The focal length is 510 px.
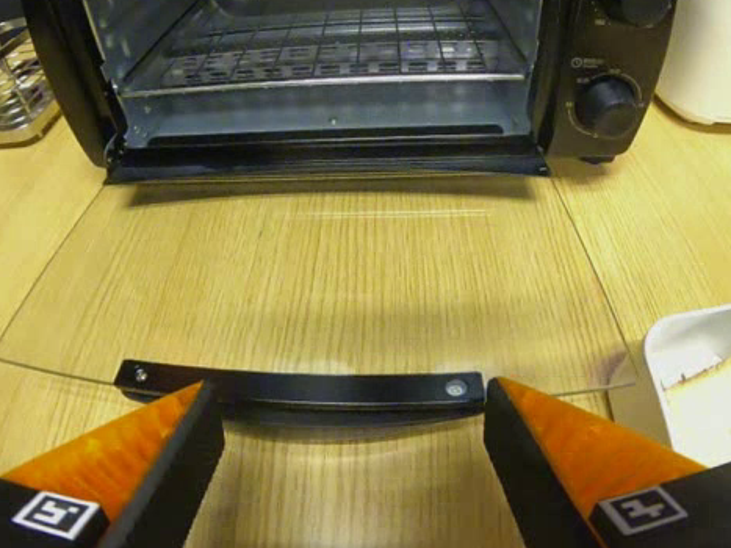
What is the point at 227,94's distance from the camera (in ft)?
0.948

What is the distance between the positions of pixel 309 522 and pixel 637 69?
28.4 cm

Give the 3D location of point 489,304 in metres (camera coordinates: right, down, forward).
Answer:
(0.059, 0.018, 0.241)

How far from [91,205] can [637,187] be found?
34.9 cm

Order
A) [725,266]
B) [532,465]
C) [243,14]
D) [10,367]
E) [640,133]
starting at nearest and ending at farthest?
[532,465], [10,367], [725,266], [640,133], [243,14]

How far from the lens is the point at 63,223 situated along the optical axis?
0.926ft

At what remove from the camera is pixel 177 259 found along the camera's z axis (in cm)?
26.4

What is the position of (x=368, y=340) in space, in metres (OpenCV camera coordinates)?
(0.002, 0.035, 0.231)

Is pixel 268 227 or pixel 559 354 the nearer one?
pixel 559 354

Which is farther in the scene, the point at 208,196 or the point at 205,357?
the point at 208,196

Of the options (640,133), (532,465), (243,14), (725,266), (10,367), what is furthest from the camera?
(243,14)

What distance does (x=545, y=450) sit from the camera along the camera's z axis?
4.40 inches

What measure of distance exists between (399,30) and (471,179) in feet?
0.496

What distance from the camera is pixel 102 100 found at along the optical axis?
24.4cm

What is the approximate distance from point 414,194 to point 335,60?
0.119m

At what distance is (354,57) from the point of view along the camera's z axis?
0.311 meters

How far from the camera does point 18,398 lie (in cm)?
20.4

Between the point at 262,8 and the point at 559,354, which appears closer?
the point at 559,354

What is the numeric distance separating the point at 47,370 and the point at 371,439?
0.159m

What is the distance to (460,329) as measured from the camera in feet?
0.765

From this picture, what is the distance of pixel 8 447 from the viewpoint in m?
0.187

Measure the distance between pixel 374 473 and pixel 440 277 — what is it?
0.373ft

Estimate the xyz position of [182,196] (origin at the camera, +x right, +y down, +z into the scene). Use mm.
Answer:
(-112, -51, 296)
